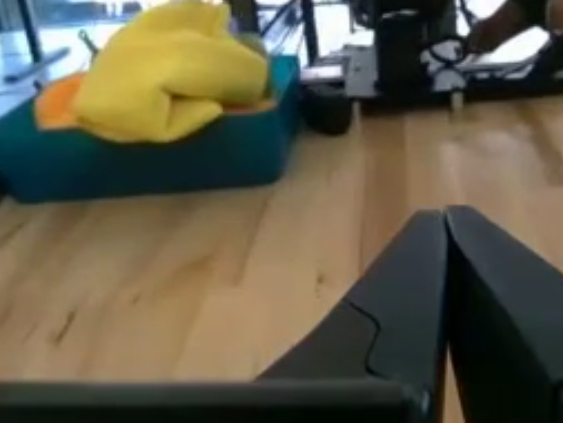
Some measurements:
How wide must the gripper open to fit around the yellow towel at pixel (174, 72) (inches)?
5.8in.
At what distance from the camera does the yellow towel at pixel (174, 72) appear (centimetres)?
57.8cm.
